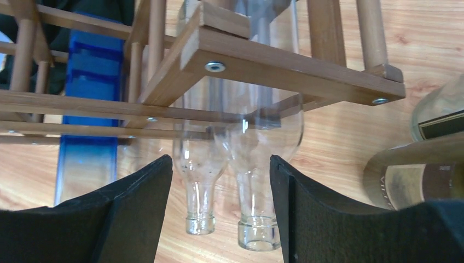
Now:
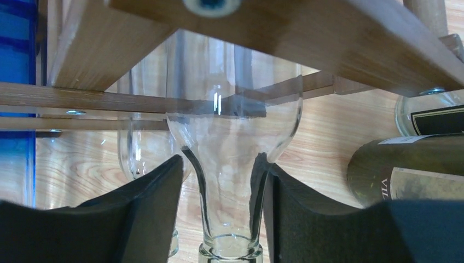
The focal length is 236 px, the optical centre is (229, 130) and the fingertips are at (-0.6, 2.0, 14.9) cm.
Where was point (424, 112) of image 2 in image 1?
[428, 121]
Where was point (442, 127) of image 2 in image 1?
[441, 133]
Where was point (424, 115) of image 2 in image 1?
[428, 124]
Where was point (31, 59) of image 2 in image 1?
[116, 87]
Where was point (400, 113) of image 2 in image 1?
[412, 124]
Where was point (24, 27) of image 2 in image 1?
[115, 67]
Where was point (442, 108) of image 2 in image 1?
[440, 116]
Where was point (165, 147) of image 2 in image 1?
[206, 152]
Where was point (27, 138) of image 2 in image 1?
[110, 144]
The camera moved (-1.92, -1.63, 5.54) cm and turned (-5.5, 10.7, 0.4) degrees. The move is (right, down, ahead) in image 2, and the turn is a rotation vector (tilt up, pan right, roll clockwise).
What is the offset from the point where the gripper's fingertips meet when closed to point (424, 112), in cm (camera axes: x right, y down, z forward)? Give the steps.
In image 1: (428, 121)
Lens distortion: small
With the camera's turn undone = (428, 121) rotated by (5.5, -10.7, -0.4) degrees = (363, 100)
Disparity in x = 363 − 424 = -61 px
Pixels from centre = 363 − 229 = 134 px
Depth = (focal length × move right − pixels from centre × move ahead) ÷ disparity = (236 × (-1.92) − 134 × 5.54) ÷ (-61) = (-453.12 − 742.36) ÷ (-61) = -1195.48 ÷ (-61) = 19.6 cm
Right of the camera ≈ 16.4 cm
Down from the camera ≈ -1.5 cm
From the fingertips = (right, down, depth) − fingertips = (16.4, -1.5, 19.6) − (-0.6, 2.0, 14.9) = (17.0, -3.5, 4.7) cm
Between the fingers? no
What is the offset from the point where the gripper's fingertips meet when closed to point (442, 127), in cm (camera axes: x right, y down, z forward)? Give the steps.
In image 1: (441, 133)
Lens distortion: small
With the camera's turn undone = (441, 133) rotated by (5.5, -10.7, -0.4) degrees = (373, 110)
Disparity in x = 373 − 442 = -69 px
Pixels from centre = 373 − 229 = 144 px
Depth = (focal length × move right − pixels from centre × move ahead) ÷ disparity = (236 × (-1.92) − 144 × 5.54) ÷ (-69) = (-453.12 − 797.76) ÷ (-69) = -1250.88 ÷ (-69) = 18.1 cm
Right of the camera ≈ 16.5 cm
Down from the camera ≈ -0.2 cm
From the fingertips = (right, down, depth) − fingertips = (16.5, -0.2, 18.1) − (-0.6, 2.0, 14.9) = (17.1, -2.2, 3.2) cm
Between the fingers? no
